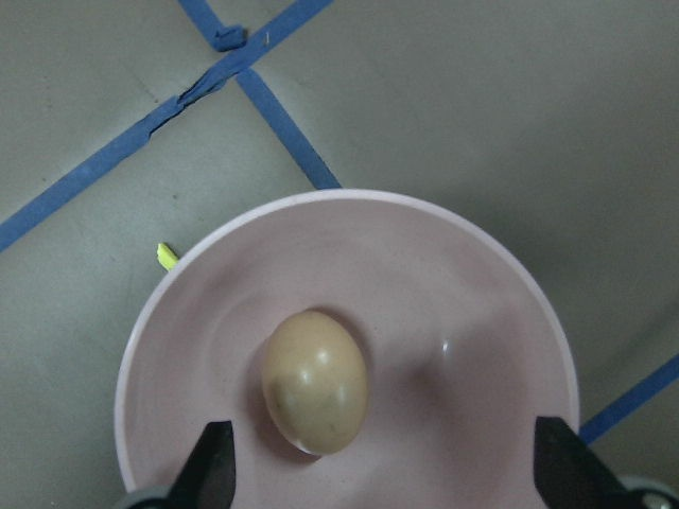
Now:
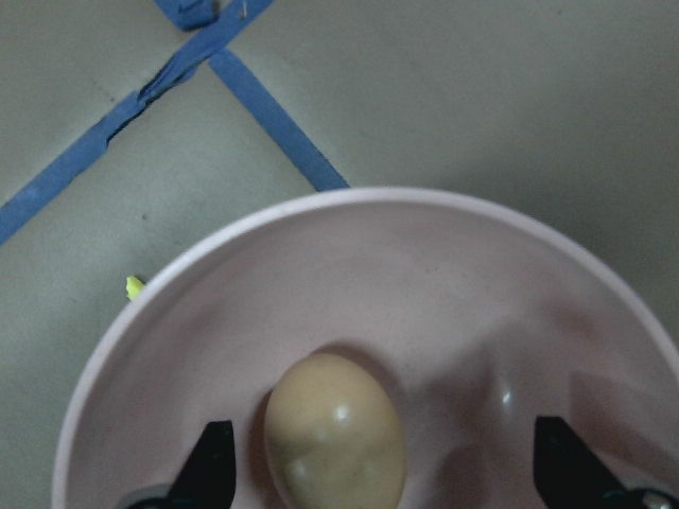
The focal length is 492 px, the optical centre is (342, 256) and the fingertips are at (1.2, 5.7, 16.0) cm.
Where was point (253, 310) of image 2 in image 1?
[260, 275]
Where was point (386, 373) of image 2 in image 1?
[359, 333]
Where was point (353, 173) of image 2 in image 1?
[343, 175]
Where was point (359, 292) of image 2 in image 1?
[341, 267]
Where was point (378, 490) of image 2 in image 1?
[345, 413]
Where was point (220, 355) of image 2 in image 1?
[231, 309]
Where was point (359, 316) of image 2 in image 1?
[340, 286]
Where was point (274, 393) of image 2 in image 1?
[271, 339]
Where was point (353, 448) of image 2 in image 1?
[329, 380]
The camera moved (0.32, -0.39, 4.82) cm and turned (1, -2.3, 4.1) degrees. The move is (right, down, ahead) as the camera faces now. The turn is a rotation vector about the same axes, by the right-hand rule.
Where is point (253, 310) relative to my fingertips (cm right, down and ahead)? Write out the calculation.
In image 1: (260, 275)
Lens distortion: small
Corrected for the turn = (260, 275) rotated by (-1, 2.3, -4.1) degrees = (282, 289)
Parallax in x = 282 - 253 = 29 px
Pixels from centre = 282 - 342 = -60 px
Depth = (focal length * move right - pixels from centre * move ahead) / parallax = (492 * 0.32 - (-60) * 4.82) / 29 = (157.44 - (-289.2)) / 29 = 446.64 / 29 = 15.4 cm
Right of the camera = (x - centre x) * depth / focal length = (253 - 342) * 15.4 / 492 = -2.8 cm
Down from the camera = (y - centre y) * depth / focal length = (310 - 256) * 15.4 / 492 = 1.7 cm
Offset = (right, down, depth) - fingertips = (-2.8, 1.7, 15.4) - (1.2, 5.7, 16.0) = (-4.0, -4.0, -0.6) cm
If I closed now, would that point be between the fingertips? no
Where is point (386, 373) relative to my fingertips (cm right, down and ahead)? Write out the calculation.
In image 1: (359, 333)
Lens distortion: small
Corrected for the turn = (359, 333) rotated by (-1, 2.3, -4.1) degrees = (385, 340)
Parallax in y = 340 - 373 = -33 px
Pixels from centre = 340 - 256 = 84 px
Depth = (focal length * move down - pixels from centre * move ahead) / parallax = (492 * (-0.39) - 84 * 4.82) / (-33) = (-191.88 - 404.88) / (-33) = -596.76 / (-33) = 18.1 cm
Right of the camera = (x - centre x) * depth / focal length = (386 - 342) * 18.1 / 492 = 1.6 cm
Down from the camera = (y - centre y) * depth / focal length = (373 - 256) * 18.1 / 492 = 4.3 cm
Offset = (right, down, depth) - fingertips = (1.6, 4.3, 18.1) - (1.2, 5.7, 16.0) = (0.4, -1.4, 2.1) cm
If I closed now, would that point be between the fingertips? no
